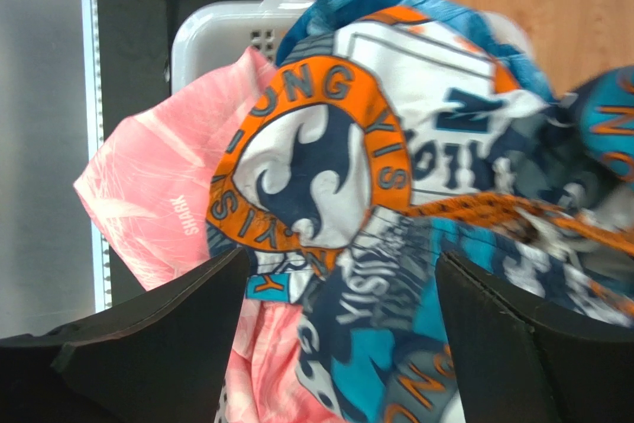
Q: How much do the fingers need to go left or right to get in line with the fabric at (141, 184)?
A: Something like 11.2 centimeters to the left.
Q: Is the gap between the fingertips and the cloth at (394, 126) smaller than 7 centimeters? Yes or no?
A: No.
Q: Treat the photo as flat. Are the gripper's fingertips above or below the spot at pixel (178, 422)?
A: In the photo, the gripper's fingertips are above the spot at pixel (178, 422).
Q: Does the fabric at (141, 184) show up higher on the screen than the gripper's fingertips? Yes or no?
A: Yes.
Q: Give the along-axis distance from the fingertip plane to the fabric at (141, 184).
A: 6.6 centimeters in the pointing direction.
